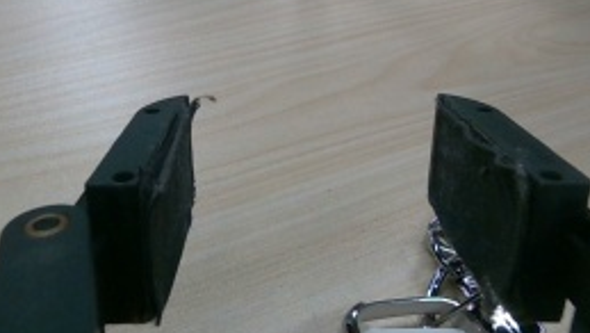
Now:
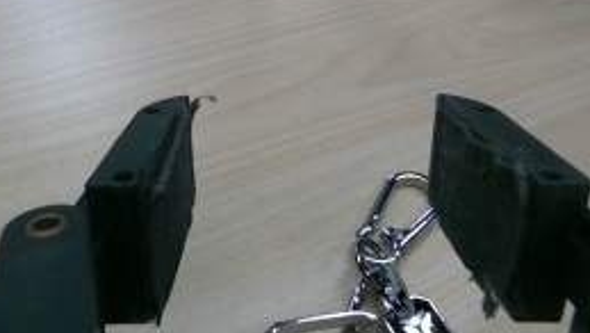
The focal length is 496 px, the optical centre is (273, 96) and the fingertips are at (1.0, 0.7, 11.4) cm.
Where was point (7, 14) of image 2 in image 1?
[73, 21]
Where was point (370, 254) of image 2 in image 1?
[445, 245]
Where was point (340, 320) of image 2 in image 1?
[422, 305]
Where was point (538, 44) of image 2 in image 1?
out of view
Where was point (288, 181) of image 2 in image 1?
[353, 176]
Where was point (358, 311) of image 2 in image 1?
[438, 298]
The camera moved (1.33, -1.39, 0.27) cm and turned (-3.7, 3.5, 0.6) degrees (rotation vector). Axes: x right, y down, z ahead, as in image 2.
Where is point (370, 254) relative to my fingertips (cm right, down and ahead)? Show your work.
Same point in image 1: (445, 245)
Lens distortion: small
Corrected for the turn = (445, 245) rotated by (3.7, -3.5, -0.6) degrees = (410, 207)
Parallax in y = 207 - 254 = -47 px
Pixels from centre = 207 - 96 = 111 px
Depth = (focal length · move down - pixels from centre · move ahead) / parallax = (496 · (-1.39) - 111 · 0.27) / (-47) = (-689.44 - 29.97) / (-47) = -719.41 / (-47) = 15.3 cm
Right of the camera = (x - centre x) · depth / focal length = (370 - 273) · 15.3 / 496 = 3.0 cm
Down from the camera = (y - centre y) · depth / focal length = (254 - 96) · 15.3 / 496 = 4.9 cm
Offset = (right, down, depth) - fingertips = (3.0, 4.9, 15.3) - (1.0, 0.7, 11.4) = (2.0, 4.2, 3.9) cm
Between the fingers? no
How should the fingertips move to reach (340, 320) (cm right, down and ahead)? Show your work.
Same point in image 1: (422, 305)
Lens distortion: small
Corrected for the turn = (422, 305) rotated by (3.7, -3.5, -0.6) degrees = (388, 264)
Parallax in y = 264 - 320 = -56 px
Pixels from centre = 264 - 96 = 168 px
Depth = (focal length · move down - pixels from centre · move ahead) / parallax = (496 · (-1.39) - 168 · 0.27) / (-56) = (-689.44 - 45.36) / (-56) = -734.8 / (-56) = 13.1 cm
Right of the camera = (x - centre x) · depth / focal length = (340 - 273) · 13.1 / 496 = 1.8 cm
Down from the camera = (y - centre y) · depth / focal length = (320 - 96) · 13.1 / 496 = 5.9 cm
Offset = (right, down, depth) - fingertips = (1.8, 5.9, 13.1) - (1.0, 0.7, 11.4) = (0.8, 5.2, 1.7) cm
Between the fingers? no
